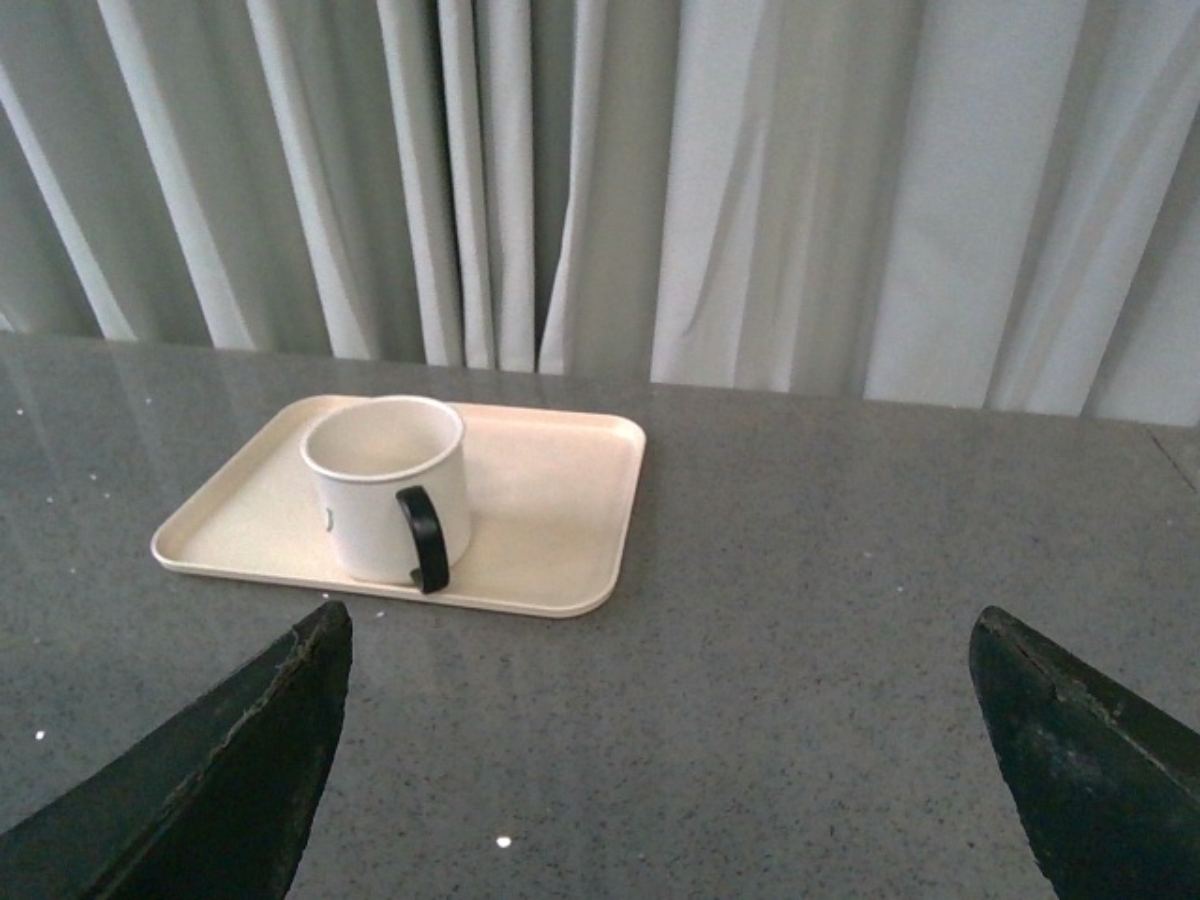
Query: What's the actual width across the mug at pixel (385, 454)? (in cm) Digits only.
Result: 8.4
